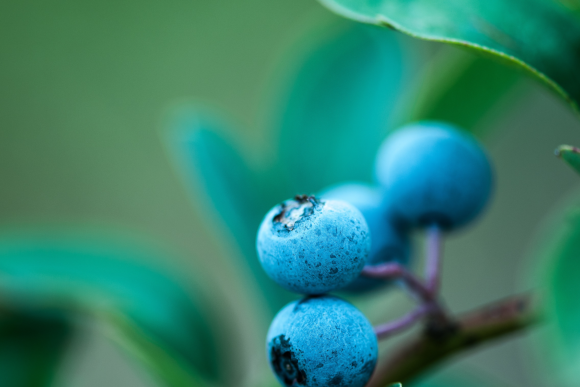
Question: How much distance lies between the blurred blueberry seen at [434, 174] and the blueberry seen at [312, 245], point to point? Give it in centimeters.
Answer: 1.9

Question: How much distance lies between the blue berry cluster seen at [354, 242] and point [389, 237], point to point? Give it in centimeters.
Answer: 1.6

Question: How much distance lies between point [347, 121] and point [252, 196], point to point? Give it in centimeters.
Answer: 1.6

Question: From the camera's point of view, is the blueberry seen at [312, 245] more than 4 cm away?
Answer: yes

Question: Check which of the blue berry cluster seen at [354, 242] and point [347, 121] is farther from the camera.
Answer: point [347, 121]

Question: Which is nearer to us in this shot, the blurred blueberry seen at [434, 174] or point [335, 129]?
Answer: blurred blueberry seen at [434, 174]

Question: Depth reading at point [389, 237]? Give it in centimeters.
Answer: 8.5

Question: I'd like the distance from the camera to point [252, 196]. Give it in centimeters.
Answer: 10.9

